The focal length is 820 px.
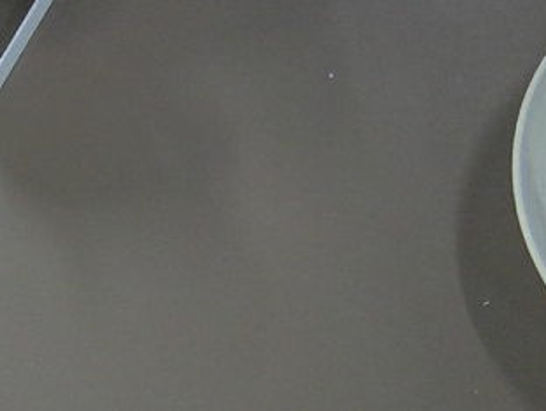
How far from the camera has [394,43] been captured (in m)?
0.410

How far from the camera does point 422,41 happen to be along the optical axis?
0.410 metres

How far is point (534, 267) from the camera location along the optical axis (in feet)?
1.283

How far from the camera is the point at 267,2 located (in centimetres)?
41.2

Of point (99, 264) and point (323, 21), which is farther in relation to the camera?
point (323, 21)

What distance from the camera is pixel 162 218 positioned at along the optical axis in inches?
15.35

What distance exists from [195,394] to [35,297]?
89mm

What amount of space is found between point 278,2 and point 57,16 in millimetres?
111

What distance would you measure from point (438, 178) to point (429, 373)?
0.091 meters

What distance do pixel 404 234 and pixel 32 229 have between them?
17.7 cm

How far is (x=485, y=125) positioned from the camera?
0.403 meters

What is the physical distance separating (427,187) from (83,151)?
16.6 centimetres

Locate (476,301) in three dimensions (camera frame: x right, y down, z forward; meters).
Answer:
(0.092, 0.044, 0.387)

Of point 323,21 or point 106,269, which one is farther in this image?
point 323,21

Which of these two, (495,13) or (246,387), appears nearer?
(246,387)

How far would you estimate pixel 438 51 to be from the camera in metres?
0.410

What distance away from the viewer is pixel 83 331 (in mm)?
378

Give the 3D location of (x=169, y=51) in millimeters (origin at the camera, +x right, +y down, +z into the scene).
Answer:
(-51, -76, 406)

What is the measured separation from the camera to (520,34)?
41.3 centimetres

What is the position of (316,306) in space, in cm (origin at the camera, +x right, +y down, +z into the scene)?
(2.0, 4.7, 38.4)

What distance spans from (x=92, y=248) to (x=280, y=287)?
9.2 cm
